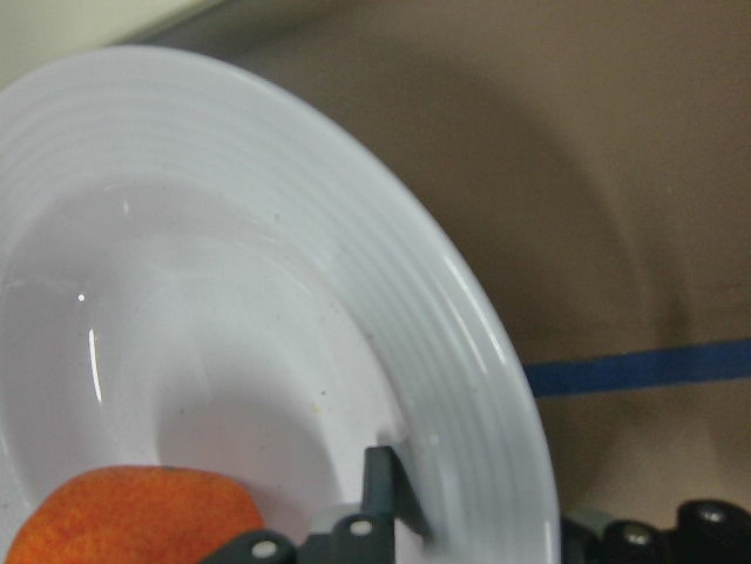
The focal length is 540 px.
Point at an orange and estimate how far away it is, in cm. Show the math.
Location: (119, 514)
Edge pixels: (32, 515), (259, 515)
Size in pixels = 259 - 32 = 227 px
True size ~ 6.6 cm
Distance from the camera = focal length * true size / size in pixels = 540 * 6.6 / 227 = 15.7 cm
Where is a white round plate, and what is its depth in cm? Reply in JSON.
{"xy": [232, 300], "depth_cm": 16.2}
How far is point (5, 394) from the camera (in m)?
0.187
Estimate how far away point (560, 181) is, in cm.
13.8
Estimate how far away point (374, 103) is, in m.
0.149
